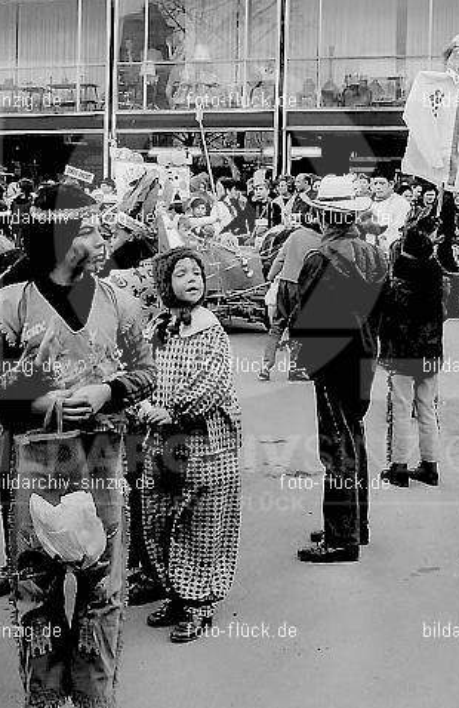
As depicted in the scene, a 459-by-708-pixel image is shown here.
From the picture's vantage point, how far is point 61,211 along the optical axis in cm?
424

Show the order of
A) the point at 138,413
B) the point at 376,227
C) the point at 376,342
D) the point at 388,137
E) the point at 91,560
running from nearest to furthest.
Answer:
1. the point at 91,560
2. the point at 138,413
3. the point at 376,342
4. the point at 376,227
5. the point at 388,137

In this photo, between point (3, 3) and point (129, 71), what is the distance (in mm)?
4289

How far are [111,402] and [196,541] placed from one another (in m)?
1.25

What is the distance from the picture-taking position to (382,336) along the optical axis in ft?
25.7

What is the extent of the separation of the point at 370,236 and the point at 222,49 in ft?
57.1

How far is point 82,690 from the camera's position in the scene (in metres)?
4.17

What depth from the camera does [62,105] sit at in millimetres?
29019

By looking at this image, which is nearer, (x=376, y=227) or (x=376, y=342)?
(x=376, y=342)

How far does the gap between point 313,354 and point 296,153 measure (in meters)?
21.2

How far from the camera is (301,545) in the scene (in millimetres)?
6664

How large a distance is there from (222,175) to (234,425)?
2119 centimetres

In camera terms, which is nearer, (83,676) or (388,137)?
(83,676)

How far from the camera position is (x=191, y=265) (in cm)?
517

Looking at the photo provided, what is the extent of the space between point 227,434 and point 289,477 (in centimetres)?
286

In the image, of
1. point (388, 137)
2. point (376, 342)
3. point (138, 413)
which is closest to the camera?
point (138, 413)

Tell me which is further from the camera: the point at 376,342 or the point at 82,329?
the point at 376,342

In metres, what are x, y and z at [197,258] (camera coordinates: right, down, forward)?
(-0.14, -0.41, 5.24)

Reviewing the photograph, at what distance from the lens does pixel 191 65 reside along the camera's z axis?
28.5 meters

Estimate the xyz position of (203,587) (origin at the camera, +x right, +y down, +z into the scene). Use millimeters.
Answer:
(-110, 991, 5267)

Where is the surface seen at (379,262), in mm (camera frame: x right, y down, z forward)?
(810, -491, 6581)

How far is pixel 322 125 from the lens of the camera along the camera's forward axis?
87.0 feet

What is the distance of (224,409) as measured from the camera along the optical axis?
17.4 feet
